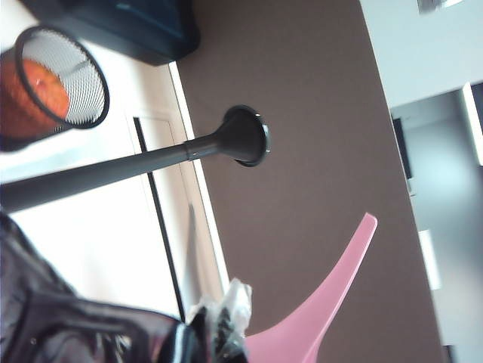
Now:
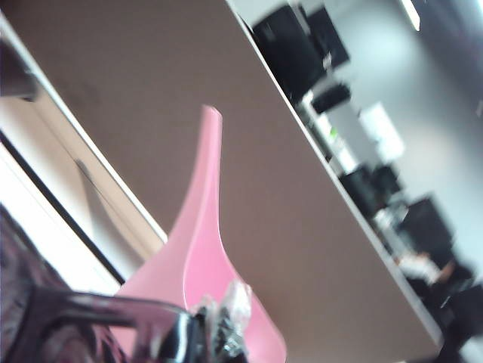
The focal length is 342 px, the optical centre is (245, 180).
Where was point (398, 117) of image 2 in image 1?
[442, 250]
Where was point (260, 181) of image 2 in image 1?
[359, 292]
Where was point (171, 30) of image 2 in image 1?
[327, 126]
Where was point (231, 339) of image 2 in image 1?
on the gripper
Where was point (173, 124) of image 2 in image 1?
[291, 205]
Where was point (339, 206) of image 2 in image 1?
[437, 351]
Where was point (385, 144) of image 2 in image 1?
hidden
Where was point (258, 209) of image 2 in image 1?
[344, 319]
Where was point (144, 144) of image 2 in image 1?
[254, 211]
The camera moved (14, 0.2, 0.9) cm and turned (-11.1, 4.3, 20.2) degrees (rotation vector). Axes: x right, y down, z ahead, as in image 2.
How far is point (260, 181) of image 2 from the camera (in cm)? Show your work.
Same point in image 1: (359, 292)
Lens distortion: small
With the camera's turn undone = (359, 292) rotated by (11.1, -4.3, -20.2) degrees = (347, 183)
Shift in x = 347 − 260 = 87 px
Pixels from centre = 347 − 245 = 102 px
Depth = (focal length × move right − pixels from centre × move ahead) / shift = (342 × 14 − 102 × 0.9) / 87 = (4788 − 91.8) / 87 = 4696.2 / 87 = 54.0 cm
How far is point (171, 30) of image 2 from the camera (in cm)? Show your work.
Same point in image 1: (327, 126)
Lens distortion: small
With the camera's turn undone = (327, 126) rotated by (11.1, -4.3, -20.2) degrees = (268, 35)
Shift in x = 268 − 171 = 97 px
Pixels from centre = 268 − 245 = 23 px
Depth = (focal length × move right − pixels from centre × move ahead) / shift = (342 × 14 − 23 × 0.9) / 97 = (4788 − 20.7) / 97 = 4767.3 / 97 = 49.1 cm
